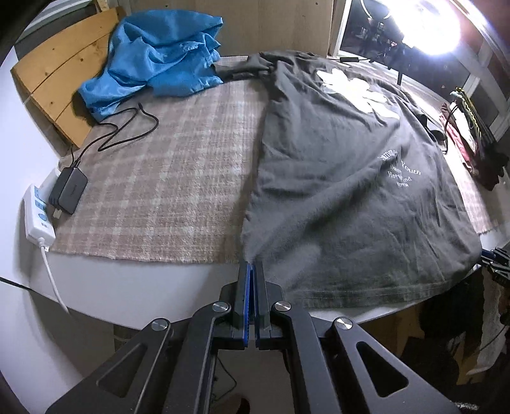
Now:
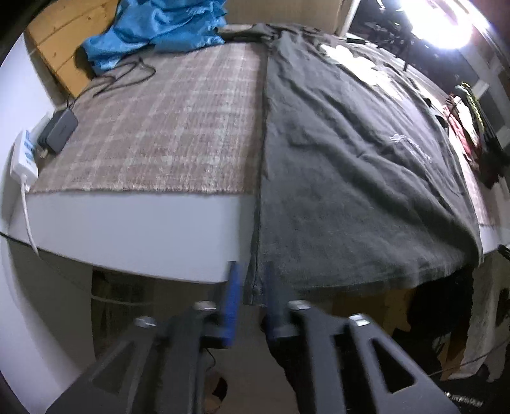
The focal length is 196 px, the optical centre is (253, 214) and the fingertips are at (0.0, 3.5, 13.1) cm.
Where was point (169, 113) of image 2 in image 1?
[180, 177]
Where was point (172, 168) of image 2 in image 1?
[195, 239]
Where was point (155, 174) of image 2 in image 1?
[179, 246]
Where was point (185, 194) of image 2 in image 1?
[210, 264]
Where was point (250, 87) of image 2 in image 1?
[255, 140]
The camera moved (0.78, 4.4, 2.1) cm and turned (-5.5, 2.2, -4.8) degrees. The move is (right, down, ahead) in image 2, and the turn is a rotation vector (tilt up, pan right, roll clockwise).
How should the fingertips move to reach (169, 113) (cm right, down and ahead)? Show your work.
In image 1: (180, 177)
Lens distortion: too large to triangulate
Estimated depth ~ 19.0 cm
Right of the camera ~ -9.7 cm
Down from the camera ~ -11.6 cm
Offset = (right, down, depth) - fingertips = (-9.7, -11.6, 19.0) - (0.0, 3.5, 13.1) = (-9.7, -15.1, 5.9) cm
Would the fingertips close on that exact spot? no
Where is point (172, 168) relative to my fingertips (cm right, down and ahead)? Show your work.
In image 1: (195, 239)
Lens distortion: too large to triangulate
Estimated depth ~ 16.5 cm
Right of the camera ~ -7.4 cm
Down from the camera ~ -4.2 cm
Offset = (right, down, depth) - fingertips = (-7.4, -4.2, 16.5) - (0.0, 3.5, 13.1) = (-7.4, -7.7, 3.4) cm
Would the fingertips close on that exact spot? no
